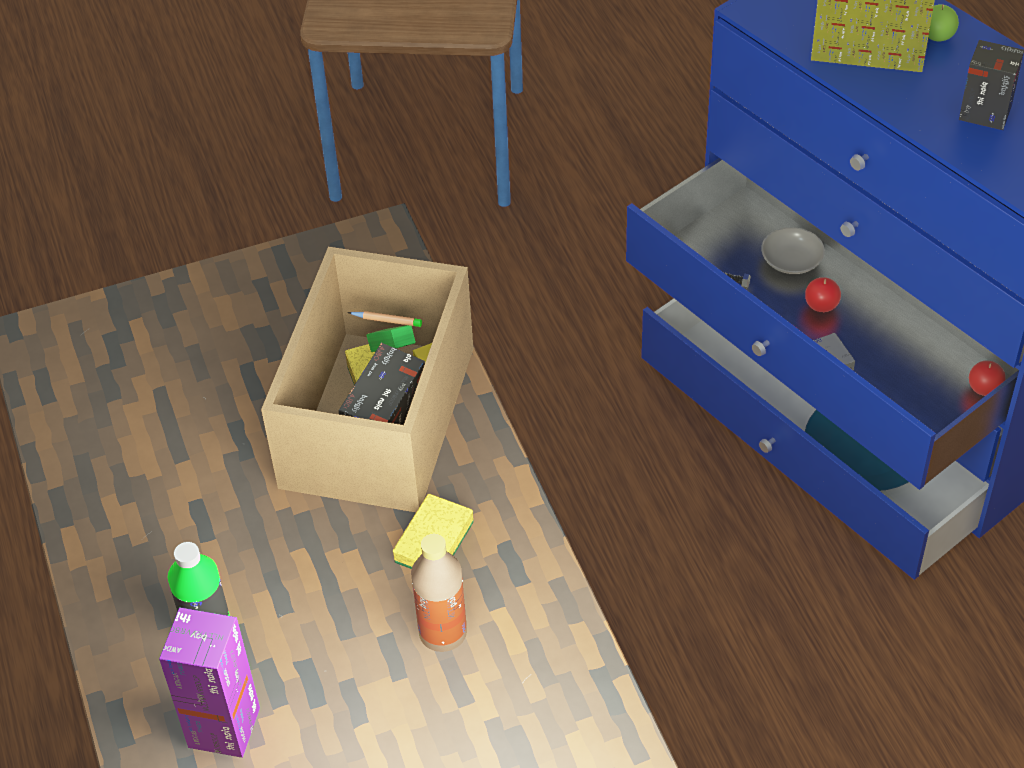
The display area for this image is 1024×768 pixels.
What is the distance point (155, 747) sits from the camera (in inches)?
91.07

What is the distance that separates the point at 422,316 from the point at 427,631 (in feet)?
1.679

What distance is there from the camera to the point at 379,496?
2.523m

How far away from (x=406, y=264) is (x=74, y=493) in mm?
551

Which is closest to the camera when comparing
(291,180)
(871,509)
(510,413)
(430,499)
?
(430,499)

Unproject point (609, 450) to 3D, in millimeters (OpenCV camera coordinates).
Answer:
(194, 132, 3737)

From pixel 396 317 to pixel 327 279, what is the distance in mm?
109

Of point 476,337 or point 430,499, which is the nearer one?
point 430,499

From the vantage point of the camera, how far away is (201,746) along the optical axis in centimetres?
230.0

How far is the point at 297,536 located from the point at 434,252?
5.488 feet

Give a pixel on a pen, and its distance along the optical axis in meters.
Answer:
(388,318), 2.602 meters

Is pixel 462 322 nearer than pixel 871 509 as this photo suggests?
Yes

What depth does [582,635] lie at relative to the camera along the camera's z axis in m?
2.398

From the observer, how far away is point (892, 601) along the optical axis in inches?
137.26

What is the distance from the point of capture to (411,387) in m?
2.521

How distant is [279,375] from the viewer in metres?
2.472

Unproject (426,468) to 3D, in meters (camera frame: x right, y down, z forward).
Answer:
(-0.115, 0.114, 2.530)

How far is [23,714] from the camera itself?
339.0 cm
